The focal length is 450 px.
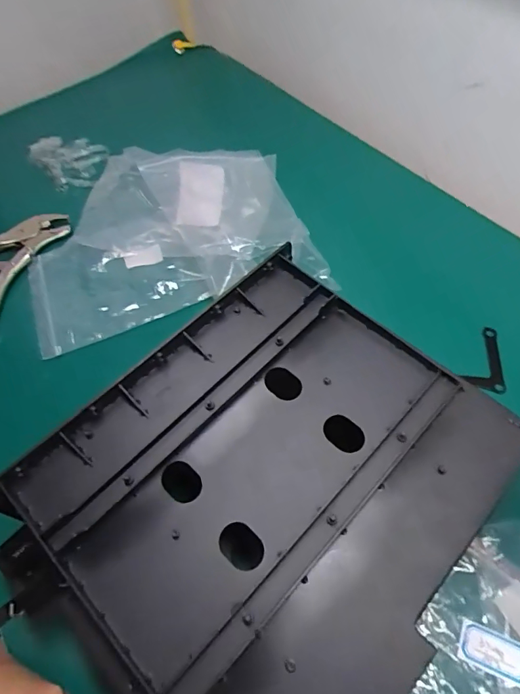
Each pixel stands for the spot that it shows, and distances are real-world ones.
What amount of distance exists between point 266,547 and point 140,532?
0.093 meters

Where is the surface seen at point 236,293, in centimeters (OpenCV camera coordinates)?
(-2.2, -5.1, 42.7)

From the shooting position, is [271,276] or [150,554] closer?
[150,554]

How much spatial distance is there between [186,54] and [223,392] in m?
0.799

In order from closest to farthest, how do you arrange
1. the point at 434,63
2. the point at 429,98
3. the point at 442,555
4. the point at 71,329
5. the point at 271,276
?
the point at 442,555
the point at 271,276
the point at 71,329
the point at 434,63
the point at 429,98

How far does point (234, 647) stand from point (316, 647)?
5.3 cm

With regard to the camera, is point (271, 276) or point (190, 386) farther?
point (271, 276)

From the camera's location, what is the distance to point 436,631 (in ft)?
1.173

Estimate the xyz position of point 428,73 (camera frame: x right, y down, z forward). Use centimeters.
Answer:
(31.7, -51.5, 84.5)

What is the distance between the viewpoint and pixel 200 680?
0.280 m

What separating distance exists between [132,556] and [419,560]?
0.659 ft

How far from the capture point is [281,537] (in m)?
0.319

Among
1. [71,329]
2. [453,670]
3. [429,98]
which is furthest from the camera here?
[429,98]

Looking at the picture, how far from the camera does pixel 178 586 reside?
12.09 inches

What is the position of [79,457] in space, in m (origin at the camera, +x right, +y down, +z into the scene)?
(-0.146, 0.090, 0.364)

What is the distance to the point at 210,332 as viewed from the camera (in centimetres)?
42.1

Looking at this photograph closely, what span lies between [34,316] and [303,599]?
0.458 meters

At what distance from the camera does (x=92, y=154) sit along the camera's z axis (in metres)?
0.731

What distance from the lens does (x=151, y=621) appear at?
298 millimetres

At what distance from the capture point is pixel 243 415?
37.8 centimetres

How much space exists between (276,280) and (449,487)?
0.793ft

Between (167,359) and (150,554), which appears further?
(167,359)

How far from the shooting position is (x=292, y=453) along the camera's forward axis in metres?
0.353
